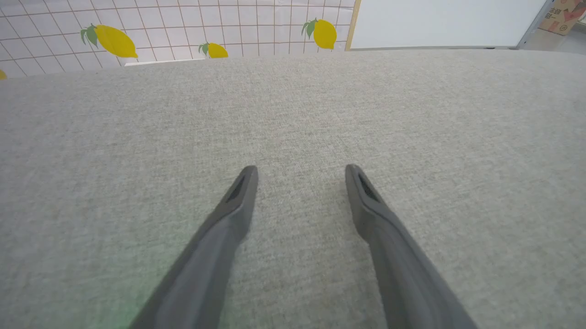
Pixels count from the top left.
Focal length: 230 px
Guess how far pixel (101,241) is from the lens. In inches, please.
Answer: 3.2 in
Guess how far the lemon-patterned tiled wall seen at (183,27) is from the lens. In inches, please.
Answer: 23.6 in
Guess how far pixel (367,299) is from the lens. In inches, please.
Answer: 2.8 in
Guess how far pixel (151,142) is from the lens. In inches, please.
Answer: 4.6 in
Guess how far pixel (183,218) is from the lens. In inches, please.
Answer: 3.5 in
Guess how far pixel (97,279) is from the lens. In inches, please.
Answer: 2.8 in
